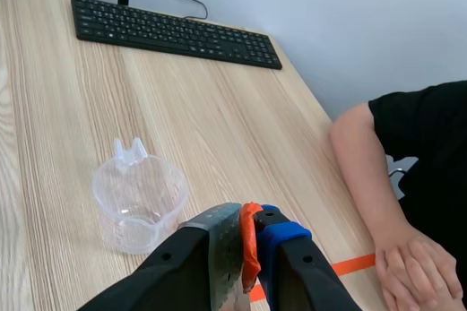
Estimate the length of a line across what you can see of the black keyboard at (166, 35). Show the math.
Real size ≈ 41.0 cm
Opposite edges: (73, 16), (278, 58)
Size in pixels = √((278 - 73)² + (58 - 16)²) = 209 px
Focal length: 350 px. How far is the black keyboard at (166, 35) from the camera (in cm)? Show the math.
Distance = focal length · real size / size in pixels = 350 · 41.0 / 209 = 68.7 cm
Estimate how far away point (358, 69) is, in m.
0.87
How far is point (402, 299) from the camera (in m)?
0.47
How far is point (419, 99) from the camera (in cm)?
61.4
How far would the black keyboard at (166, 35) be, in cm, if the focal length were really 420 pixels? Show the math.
Distance = focal length · real size / size in pixels = 420 · 41.0 / 209 = 82.4 cm
